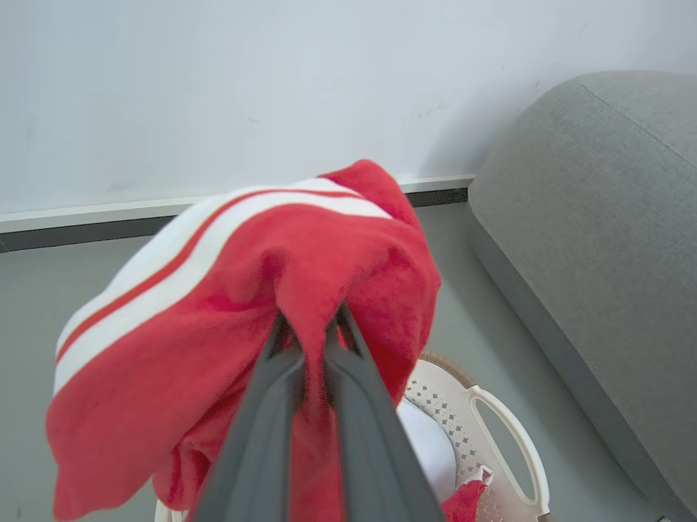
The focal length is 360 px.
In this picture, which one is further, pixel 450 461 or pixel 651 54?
pixel 651 54

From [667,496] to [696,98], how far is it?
0.458 m

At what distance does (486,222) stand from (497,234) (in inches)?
1.20

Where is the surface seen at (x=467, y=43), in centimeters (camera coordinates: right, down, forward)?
(16.9, -31.0, 53.2)

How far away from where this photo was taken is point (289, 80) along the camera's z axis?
1.548 ft

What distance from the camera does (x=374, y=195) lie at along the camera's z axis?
0.135 meters

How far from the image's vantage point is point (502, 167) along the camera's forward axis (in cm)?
55.6

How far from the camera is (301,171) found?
591mm

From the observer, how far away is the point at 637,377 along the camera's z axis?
41.5 cm

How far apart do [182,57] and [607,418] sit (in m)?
0.687

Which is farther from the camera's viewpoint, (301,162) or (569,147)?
(301,162)

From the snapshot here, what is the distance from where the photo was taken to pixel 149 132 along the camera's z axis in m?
0.445

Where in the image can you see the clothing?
(247,290)

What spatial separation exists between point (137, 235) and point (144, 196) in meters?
0.076

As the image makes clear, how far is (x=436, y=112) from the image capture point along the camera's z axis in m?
0.609

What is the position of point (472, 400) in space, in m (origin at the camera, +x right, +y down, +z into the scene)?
(0.120, 0.137, 0.354)

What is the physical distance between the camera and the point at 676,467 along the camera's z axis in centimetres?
38.8

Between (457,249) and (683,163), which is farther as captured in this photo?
(457,249)
